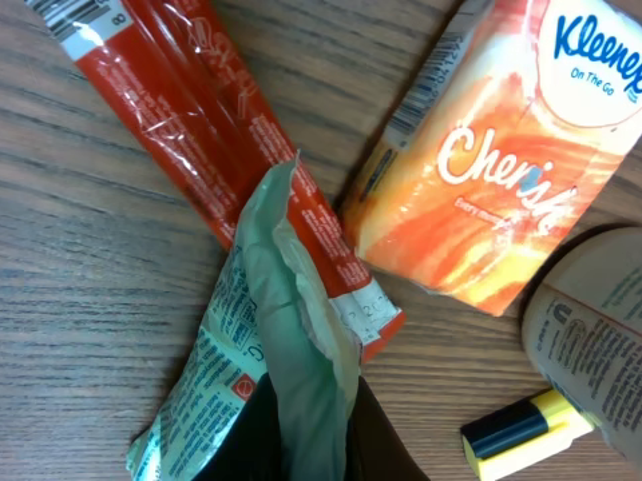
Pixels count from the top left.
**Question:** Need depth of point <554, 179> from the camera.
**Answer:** Estimated at 10.7 centimetres.

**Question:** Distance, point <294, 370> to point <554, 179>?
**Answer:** ~8.0 centimetres

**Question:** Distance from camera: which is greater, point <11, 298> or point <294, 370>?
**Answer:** Point <11, 298>, I'd say.

